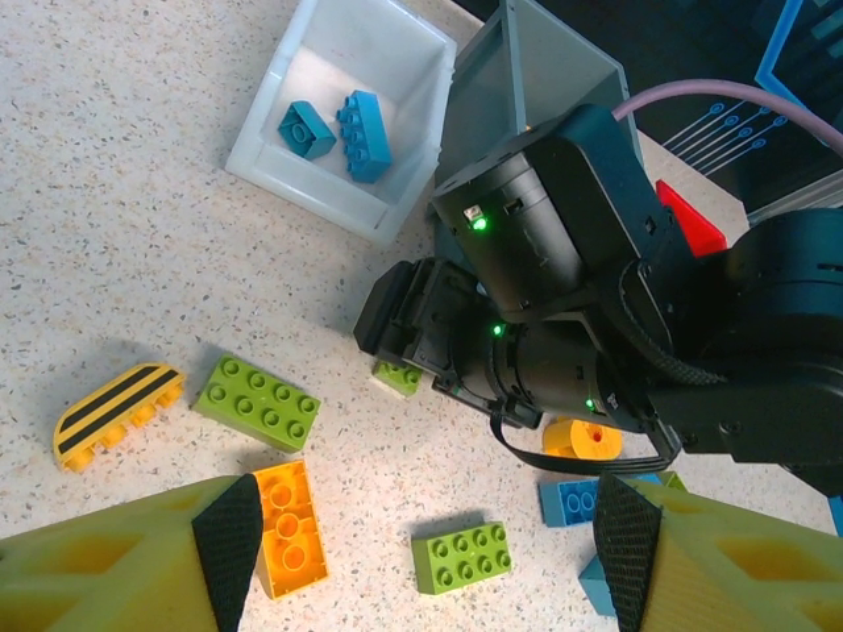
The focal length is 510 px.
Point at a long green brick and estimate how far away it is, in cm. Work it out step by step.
Location: (258, 400)
Edges: (207, 380), (309, 429)
Apparent size = sqrt((309 - 207)**2 + (429 - 380)**2) = 113 px
Real size ~ 6.2 cm
Depth = focal length * real size / apparent size = 510 * 6.2 / 113 = 28.0 cm
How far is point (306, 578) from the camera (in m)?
0.266
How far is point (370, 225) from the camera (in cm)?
35.7
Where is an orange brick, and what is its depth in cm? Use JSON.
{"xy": [294, 527], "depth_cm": 27.2}
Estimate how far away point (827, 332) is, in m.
0.136
